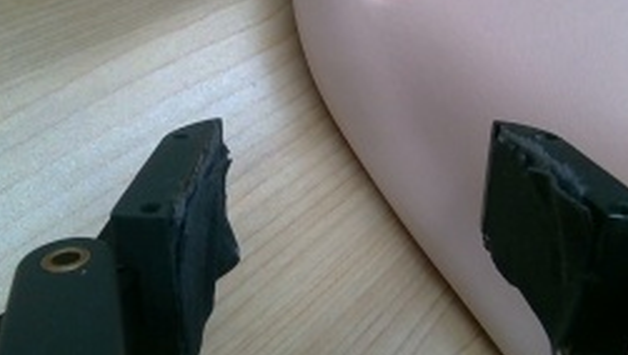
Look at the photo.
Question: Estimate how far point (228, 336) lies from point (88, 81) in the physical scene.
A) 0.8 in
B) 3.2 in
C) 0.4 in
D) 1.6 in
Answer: B

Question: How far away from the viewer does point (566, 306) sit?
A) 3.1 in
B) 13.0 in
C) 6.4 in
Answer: A

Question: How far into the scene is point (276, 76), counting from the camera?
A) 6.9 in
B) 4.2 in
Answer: A

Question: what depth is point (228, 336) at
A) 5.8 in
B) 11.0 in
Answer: A

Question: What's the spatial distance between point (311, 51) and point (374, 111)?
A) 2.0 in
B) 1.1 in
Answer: B

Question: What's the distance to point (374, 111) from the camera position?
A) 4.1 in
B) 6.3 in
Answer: B

